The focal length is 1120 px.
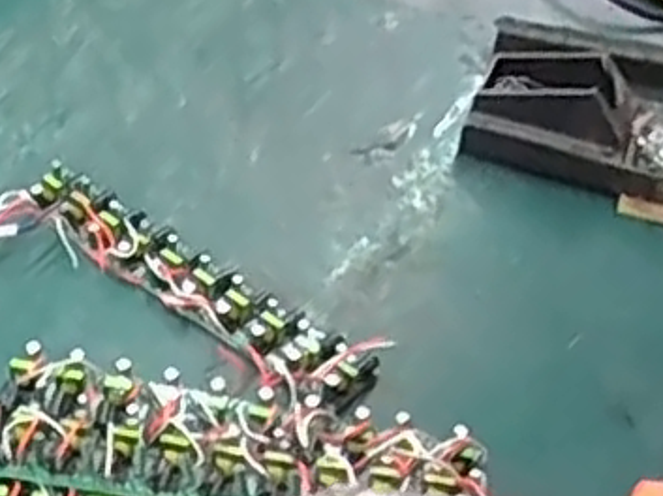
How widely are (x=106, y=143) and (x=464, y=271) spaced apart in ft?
0.674

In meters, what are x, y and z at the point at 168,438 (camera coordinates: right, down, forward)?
(-0.064, 0.075, 0.437)

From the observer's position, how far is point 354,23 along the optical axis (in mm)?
733

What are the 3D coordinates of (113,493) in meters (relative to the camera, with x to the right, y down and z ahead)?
(-0.083, 0.094, 0.420)

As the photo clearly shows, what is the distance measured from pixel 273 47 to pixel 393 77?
7.8 centimetres

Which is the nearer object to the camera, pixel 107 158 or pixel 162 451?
pixel 162 451

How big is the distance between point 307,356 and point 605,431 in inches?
5.23

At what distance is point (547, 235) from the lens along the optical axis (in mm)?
590

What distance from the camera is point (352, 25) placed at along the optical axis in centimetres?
73.2

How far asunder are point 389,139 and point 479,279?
0.389ft

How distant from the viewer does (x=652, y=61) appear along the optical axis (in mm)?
700

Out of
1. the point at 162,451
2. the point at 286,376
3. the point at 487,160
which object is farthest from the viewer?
the point at 487,160

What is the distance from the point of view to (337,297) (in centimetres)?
54.3

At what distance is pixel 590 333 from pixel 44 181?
27.9 cm

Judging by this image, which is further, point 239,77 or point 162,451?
point 239,77

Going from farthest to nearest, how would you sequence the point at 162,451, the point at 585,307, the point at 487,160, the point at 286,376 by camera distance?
1. the point at 487,160
2. the point at 585,307
3. the point at 286,376
4. the point at 162,451

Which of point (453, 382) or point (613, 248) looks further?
point (613, 248)

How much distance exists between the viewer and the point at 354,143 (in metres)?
0.644

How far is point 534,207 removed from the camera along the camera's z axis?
60.7 centimetres

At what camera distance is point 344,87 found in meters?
0.682

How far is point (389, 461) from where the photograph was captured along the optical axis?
0.435 meters

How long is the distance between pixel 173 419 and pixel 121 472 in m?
0.033

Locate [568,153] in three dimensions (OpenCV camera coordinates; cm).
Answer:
(12.6, -5.1, 61.9)
